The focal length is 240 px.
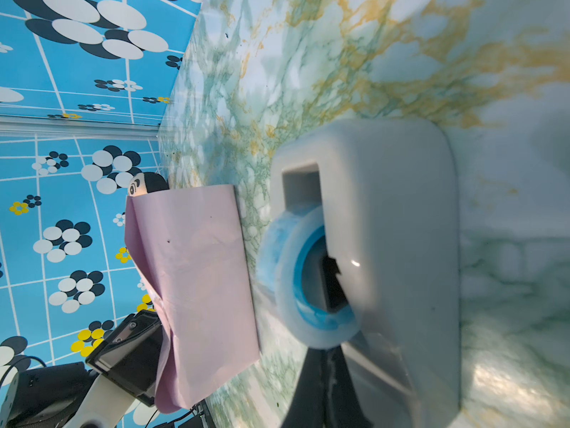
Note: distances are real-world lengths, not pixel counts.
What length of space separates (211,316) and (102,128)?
774 millimetres

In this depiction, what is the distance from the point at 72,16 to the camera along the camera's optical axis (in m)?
0.379

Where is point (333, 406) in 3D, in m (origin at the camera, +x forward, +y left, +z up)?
(0.060, -0.013, -0.045)

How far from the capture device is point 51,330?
2.518 feet

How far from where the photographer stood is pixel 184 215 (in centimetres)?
23.6

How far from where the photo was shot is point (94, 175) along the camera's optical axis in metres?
0.789

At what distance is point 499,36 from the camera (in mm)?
64

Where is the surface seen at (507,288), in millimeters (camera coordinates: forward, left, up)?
(70, -73, -23)

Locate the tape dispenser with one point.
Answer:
[386, 259]

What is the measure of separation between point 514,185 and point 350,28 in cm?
9.7

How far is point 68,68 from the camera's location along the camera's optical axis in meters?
0.501

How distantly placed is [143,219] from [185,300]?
0.253ft

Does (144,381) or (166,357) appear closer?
(166,357)

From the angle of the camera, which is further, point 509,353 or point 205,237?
point 205,237

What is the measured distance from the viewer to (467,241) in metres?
0.078

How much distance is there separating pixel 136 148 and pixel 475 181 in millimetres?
939

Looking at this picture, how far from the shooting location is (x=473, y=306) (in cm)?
7.9

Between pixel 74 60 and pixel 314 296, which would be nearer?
pixel 314 296
